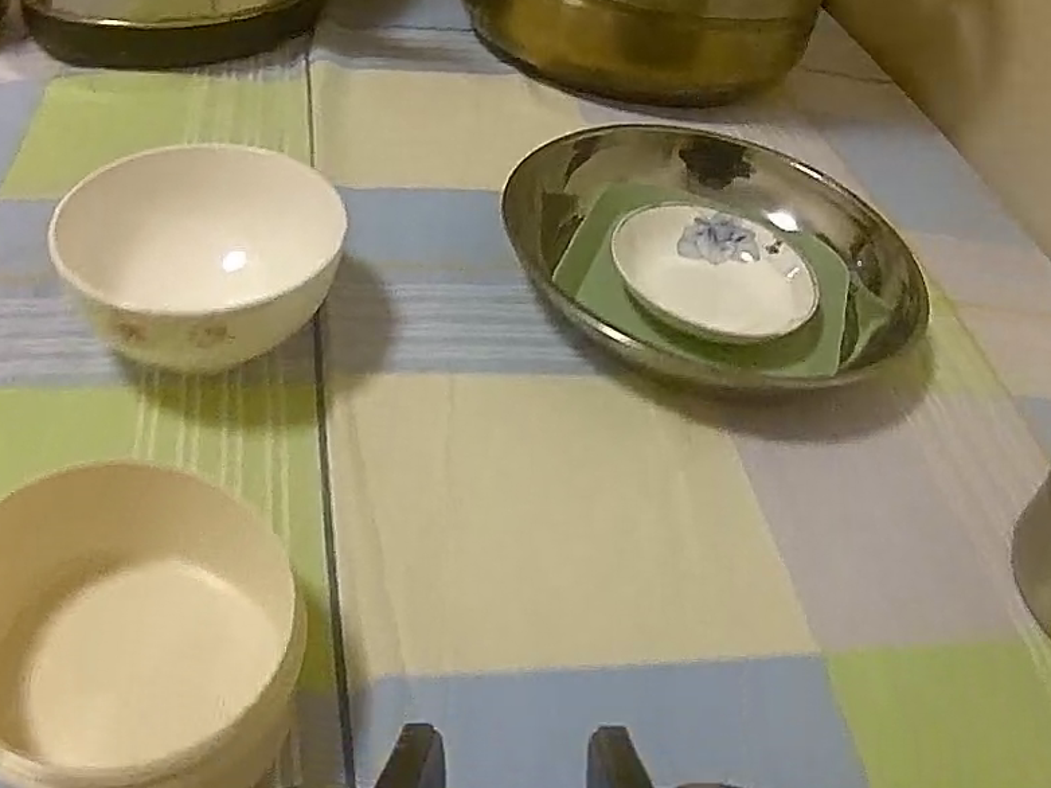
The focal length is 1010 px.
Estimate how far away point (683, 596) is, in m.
0.375
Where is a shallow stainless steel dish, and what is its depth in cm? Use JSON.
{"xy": [565, 176], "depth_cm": 50.7}
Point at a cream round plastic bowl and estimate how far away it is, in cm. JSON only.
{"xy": [117, 625], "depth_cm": 33.2}
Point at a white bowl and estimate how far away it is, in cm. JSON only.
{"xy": [199, 256], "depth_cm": 42.9}
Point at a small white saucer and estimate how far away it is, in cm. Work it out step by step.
Pixel: (730, 280)
Endpoints: (612, 239), (816, 307)
Span in the image = sqrt((816 - 612)^2 + (307 - 239)^2) = 215 px
Physical span: about 10.7 cm
Distance from the camera = focal length * physical span / span in the image = 1010 * 10.7 / 215 = 50.3 cm
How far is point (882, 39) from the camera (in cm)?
76.9
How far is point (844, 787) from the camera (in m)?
0.329
